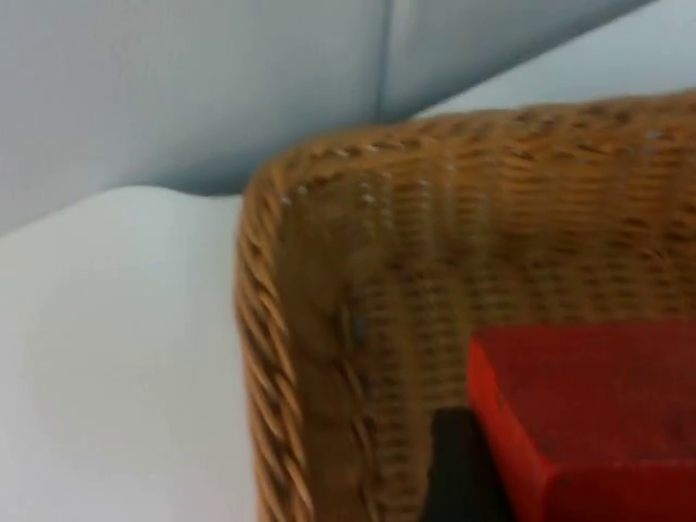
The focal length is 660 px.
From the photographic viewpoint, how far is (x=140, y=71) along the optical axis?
216 mm

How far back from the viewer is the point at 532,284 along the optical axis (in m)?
0.25

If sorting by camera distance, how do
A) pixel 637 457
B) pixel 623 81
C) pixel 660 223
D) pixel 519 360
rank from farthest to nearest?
1. pixel 623 81
2. pixel 660 223
3. pixel 519 360
4. pixel 637 457

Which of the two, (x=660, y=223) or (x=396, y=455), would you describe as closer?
(x=396, y=455)

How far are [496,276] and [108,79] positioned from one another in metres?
0.15

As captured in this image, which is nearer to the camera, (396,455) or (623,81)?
(396,455)

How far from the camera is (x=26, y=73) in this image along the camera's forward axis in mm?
194

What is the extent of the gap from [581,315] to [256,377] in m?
0.13

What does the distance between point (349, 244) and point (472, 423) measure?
0.441 feet

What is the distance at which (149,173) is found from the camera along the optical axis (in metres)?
0.27

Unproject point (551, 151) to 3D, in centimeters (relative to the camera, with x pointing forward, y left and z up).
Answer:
(21.7, -6.5, 3.9)

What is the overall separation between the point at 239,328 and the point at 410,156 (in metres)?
0.08

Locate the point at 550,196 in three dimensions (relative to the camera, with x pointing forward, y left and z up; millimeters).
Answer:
(231, -69, 27)

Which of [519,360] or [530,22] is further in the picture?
[530,22]

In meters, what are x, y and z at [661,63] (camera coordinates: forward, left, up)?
(0.304, -0.140, 0.095)

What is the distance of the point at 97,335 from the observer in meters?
0.25

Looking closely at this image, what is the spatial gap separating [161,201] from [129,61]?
71 mm

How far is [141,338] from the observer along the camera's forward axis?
0.823 feet

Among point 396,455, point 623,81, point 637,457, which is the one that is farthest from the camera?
point 623,81

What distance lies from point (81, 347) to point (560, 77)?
0.23 metres

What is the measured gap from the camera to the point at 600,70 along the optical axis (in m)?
0.30

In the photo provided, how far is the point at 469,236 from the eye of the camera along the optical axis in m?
0.24

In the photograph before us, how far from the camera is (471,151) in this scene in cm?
21.4
